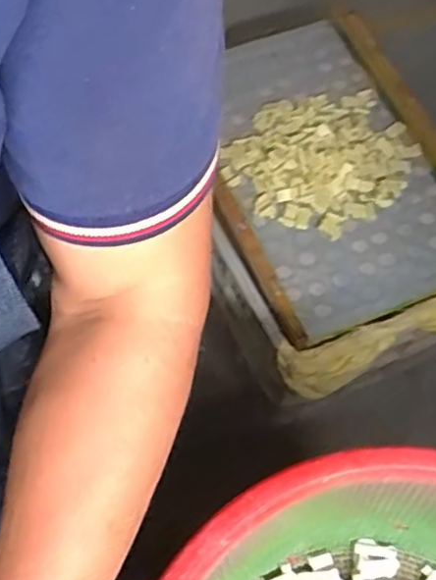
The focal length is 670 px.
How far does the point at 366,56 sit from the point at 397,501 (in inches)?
40.17

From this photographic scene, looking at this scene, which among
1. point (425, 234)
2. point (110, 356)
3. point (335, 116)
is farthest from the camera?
point (335, 116)

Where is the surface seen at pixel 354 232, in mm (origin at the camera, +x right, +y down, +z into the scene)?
(232, -97, 1147)

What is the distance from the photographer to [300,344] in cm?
101.8

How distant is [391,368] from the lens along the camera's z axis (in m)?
1.198

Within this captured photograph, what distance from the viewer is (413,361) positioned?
1179 millimetres

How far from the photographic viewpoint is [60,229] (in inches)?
10.96

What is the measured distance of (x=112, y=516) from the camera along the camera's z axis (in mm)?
306

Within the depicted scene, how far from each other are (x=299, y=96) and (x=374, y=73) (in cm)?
16.2

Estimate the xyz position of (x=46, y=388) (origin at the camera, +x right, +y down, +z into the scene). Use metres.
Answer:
(-0.083, 0.048, 0.323)

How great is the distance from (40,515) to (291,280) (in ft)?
2.789

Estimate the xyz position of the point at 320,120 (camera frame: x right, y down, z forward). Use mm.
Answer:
(183, -303, 1220)

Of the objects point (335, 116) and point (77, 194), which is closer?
point (77, 194)

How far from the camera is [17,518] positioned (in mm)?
306

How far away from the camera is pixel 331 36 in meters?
1.368

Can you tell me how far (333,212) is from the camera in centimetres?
114.3

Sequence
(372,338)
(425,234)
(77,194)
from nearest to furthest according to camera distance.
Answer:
(77,194), (372,338), (425,234)

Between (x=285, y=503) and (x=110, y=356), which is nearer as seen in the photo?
(x=110, y=356)

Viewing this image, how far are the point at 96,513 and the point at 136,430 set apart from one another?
42 millimetres

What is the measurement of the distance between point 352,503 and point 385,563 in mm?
83

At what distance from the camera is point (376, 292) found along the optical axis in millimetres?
1068

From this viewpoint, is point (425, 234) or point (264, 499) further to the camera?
point (425, 234)

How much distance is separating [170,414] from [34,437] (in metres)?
0.065
